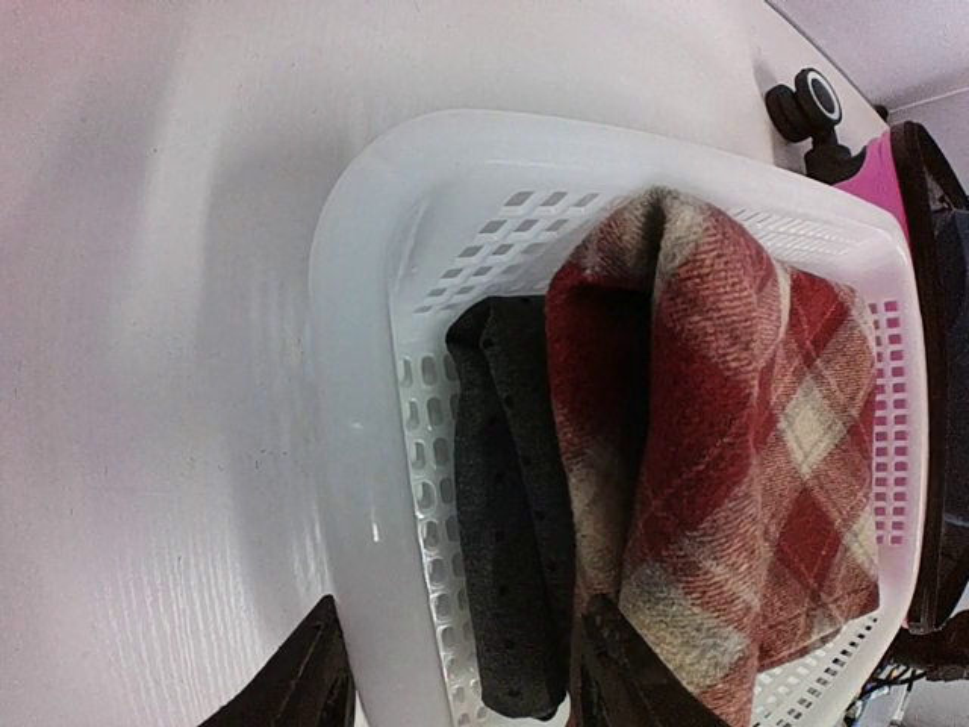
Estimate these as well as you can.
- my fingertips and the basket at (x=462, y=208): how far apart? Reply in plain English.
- My estimate: 3.4 inches.
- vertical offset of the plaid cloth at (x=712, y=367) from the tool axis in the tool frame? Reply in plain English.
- Roughly 1.4 inches up.
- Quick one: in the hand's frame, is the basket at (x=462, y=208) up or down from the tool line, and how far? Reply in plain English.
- Move 2.7 inches up.
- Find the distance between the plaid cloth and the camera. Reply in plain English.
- About 4.5 inches from the camera.
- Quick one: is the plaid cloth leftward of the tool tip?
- no
